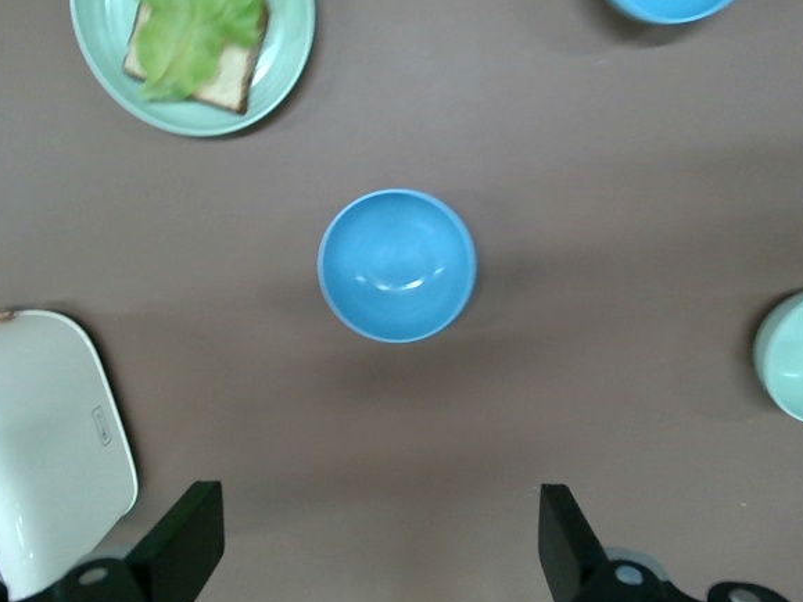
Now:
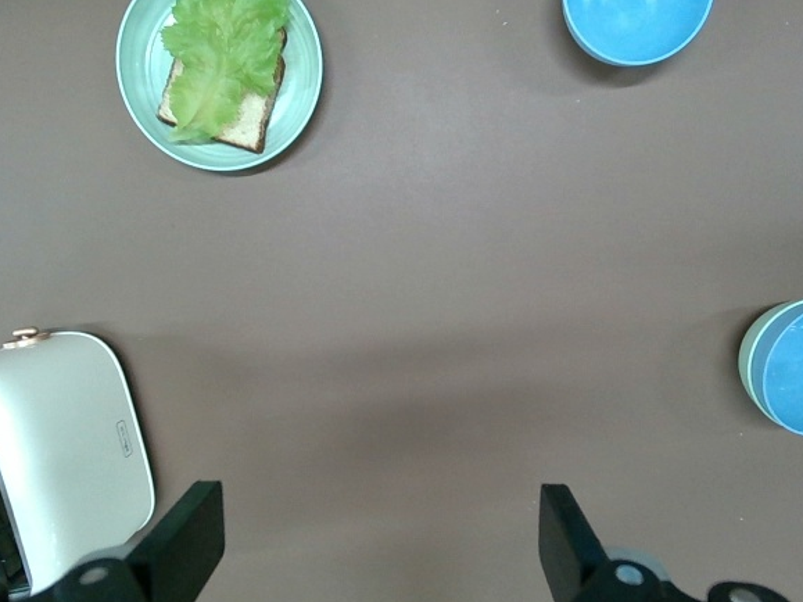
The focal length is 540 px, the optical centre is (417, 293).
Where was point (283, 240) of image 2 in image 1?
[270, 213]
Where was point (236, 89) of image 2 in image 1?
[213, 39]
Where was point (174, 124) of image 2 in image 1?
[142, 79]
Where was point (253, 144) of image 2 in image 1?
[234, 105]
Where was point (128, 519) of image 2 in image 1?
[109, 508]
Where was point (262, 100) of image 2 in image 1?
[245, 53]
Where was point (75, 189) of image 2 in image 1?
[32, 151]
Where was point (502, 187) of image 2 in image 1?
[513, 159]
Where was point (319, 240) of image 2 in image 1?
[310, 214]
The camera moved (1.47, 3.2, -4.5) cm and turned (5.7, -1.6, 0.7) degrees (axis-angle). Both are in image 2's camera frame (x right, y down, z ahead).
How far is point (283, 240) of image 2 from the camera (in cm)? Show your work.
In image 1: (270, 213)
Lens distortion: small
With the camera's turn undone = (270, 213) rotated by (-5.7, 1.6, -0.7) degrees = (287, 269)
Shift in y = 269 - 240 = 29 px
Pixels from centre = 269 - 293 = -24 px
Depth = (focal length * move down - pixels from centre * move ahead) / shift = (540 * 3.2 - (-24) * (-4.5)) / 29 = (1728 - 108) / 29 = 1620 / 29 = 55.9 cm
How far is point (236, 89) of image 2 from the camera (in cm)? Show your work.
In image 1: (213, 39)
Lens distortion: small
With the camera's turn undone = (213, 39) rotated by (-5.7, 1.6, -0.7) degrees = (235, 106)
Shift in y = 106 - 89 = 17 px
Pixels from centre = 106 - 293 = -187 px
Depth = (focal length * move down - pixels from centre * move ahead) / shift = (540 * 3.2 - (-187) * (-4.5)) / 17 = (1728 - 841.5) / 17 = 886.5 / 17 = 52.1 cm
